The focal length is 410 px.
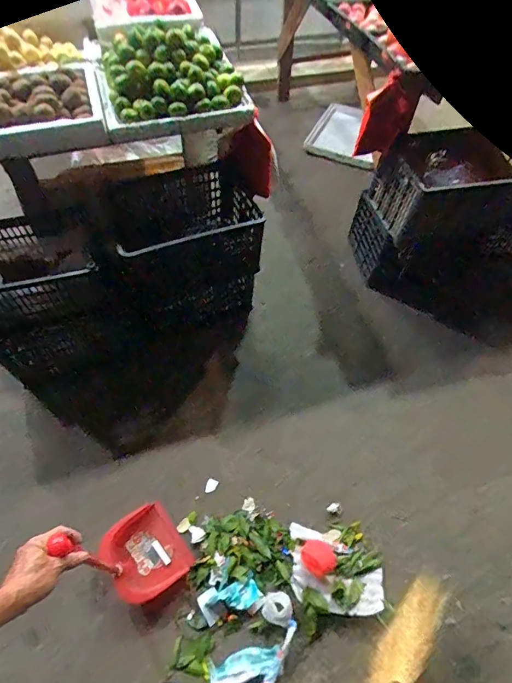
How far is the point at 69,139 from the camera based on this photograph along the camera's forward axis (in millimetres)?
1120

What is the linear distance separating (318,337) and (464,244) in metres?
0.738

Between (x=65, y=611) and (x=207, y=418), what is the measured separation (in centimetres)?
71.9

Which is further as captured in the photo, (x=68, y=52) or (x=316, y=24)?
(x=316, y=24)

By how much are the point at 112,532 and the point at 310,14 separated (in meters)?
2.547

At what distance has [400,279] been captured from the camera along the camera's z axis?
5.711 feet

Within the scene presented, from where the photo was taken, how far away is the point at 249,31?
7.759ft

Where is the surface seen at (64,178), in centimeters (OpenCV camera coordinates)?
(-67.6, -57.3, 143.0)

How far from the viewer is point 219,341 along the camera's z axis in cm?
169.9

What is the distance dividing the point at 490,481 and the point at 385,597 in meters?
0.568

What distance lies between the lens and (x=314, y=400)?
5.223ft

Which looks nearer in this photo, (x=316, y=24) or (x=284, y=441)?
(x=284, y=441)

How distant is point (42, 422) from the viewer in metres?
1.375

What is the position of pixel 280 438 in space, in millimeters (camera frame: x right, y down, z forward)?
(91, 359, 1510)

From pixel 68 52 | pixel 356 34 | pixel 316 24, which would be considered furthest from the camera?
pixel 316 24

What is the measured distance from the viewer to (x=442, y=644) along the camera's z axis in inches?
47.48

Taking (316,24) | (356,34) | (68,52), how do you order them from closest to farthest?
(68,52) < (356,34) < (316,24)

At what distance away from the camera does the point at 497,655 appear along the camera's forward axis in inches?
47.83

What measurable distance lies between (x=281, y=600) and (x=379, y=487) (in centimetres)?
50.9

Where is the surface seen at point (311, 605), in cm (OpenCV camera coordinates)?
(16.7, 79.1, 121.9)

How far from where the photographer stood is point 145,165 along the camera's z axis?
161.8 cm

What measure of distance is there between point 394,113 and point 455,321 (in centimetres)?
88.9

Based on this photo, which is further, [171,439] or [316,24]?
[316,24]
